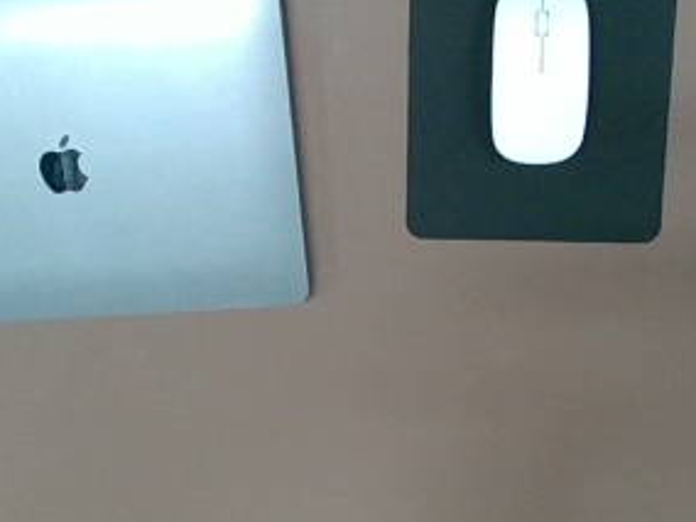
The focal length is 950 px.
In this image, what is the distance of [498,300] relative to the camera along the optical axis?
62.9 cm

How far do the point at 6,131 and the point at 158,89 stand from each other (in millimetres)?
104

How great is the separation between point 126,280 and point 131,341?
4.6cm

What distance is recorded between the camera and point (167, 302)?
25.27 inches

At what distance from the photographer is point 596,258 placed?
0.616 m

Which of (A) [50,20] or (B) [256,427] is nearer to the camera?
(A) [50,20]

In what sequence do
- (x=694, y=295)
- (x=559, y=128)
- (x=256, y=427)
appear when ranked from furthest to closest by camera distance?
(x=256, y=427), (x=694, y=295), (x=559, y=128)

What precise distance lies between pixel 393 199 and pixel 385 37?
103 millimetres

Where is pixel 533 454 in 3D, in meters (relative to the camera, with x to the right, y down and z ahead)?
(0.128, 0.133, 0.657)

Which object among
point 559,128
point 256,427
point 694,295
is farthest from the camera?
point 256,427

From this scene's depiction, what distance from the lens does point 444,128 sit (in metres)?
0.602

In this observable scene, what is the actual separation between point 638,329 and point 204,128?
0.313 metres

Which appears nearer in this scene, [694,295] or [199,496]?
[694,295]

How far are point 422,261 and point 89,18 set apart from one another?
0.858 ft

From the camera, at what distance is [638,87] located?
0.584 m

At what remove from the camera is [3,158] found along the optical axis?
0.624 meters

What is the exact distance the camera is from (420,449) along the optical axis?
26.08 inches

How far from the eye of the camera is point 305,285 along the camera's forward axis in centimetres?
63.0

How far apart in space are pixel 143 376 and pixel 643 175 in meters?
0.361

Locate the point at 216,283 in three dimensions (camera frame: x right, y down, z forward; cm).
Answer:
(-8.6, 1.4, 63.5)

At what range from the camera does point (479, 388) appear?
647 millimetres

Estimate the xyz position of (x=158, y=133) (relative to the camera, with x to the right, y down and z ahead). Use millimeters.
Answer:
(-120, -82, 610)

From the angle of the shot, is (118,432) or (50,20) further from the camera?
(118,432)
